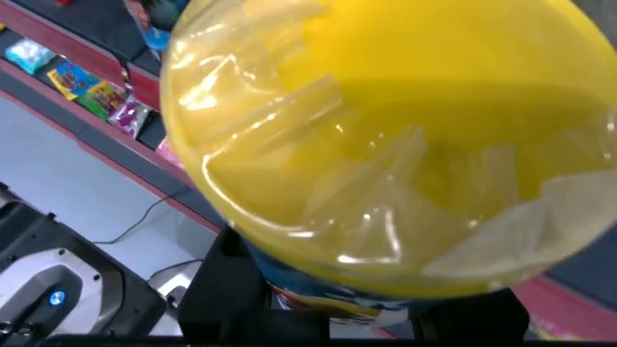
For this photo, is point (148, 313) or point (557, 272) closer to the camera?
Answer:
Point (557, 272).
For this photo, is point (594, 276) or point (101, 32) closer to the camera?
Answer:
Point (594, 276).
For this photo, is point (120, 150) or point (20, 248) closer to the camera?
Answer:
Point (20, 248).
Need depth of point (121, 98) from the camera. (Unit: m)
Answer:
0.874 m.
